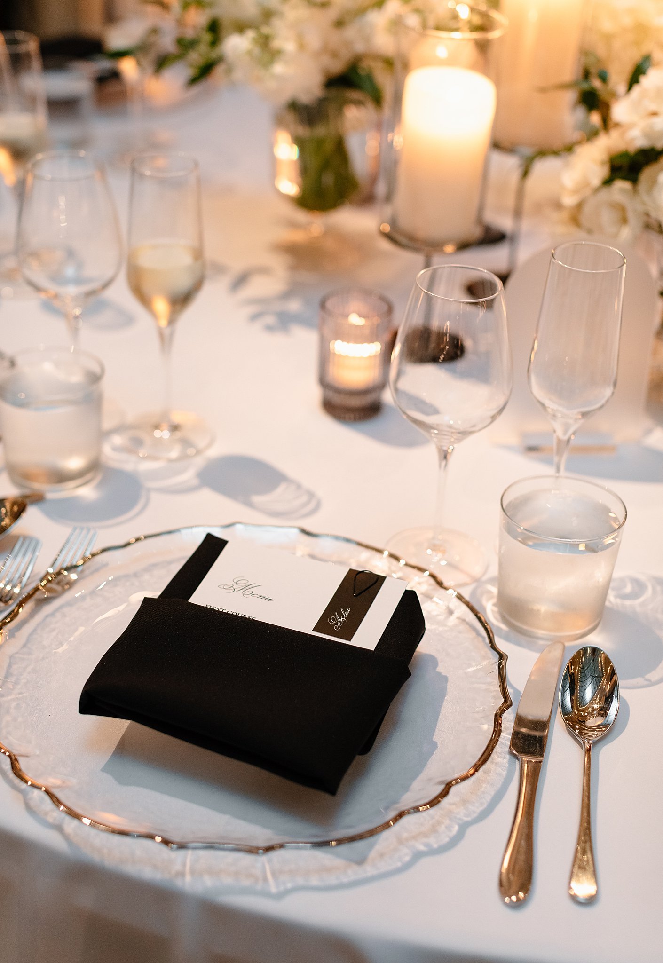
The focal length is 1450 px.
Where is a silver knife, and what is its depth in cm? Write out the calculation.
Position in the image: (530, 769)
Endpoints: (511, 904), (551, 643)
Apparent span = sqrt((551 - 511)^2 + (904 - 643)^2) = 264 px
Physical span: about 14.9 cm
Distance = focal length * physical span / apparent span = 1450 * 14.9 / 264 = 81.8 cm
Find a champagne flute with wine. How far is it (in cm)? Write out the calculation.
Position in the image: (165, 285)
Endpoints: (165, 152), (168, 458)
Apparent span = sqrt((168 - 165)^2 + (458 - 152)^2) = 306 px
Physical span: about 23.1 cm
Distance = focal length * physical span / apparent span = 1450 * 23.1 / 306 = 109.5 cm
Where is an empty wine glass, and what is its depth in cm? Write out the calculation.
Position in the image: (449, 391)
Endpoints: (440, 576), (458, 264)
Apparent span = sqrt((458 - 440)^2 + (576 - 264)^2) = 313 px
Physical span: about 19.7 cm
Distance = focal length * physical span / apparent span = 1450 * 19.7 / 313 = 91.3 cm
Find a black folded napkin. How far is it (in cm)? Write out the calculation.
Position in the image: (252, 682)
Endpoints: (102, 659), (391, 699)
Apparent span = sqrt((391 - 102)^2 + (699 - 659)^2) = 292 px
Physical span: about 16.0 cm
Distance = focal length * physical span / apparent span = 1450 * 16.0 / 292 = 79.5 cm
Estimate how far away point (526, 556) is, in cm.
89.0
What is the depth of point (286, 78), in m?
1.327
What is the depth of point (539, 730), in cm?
82.6
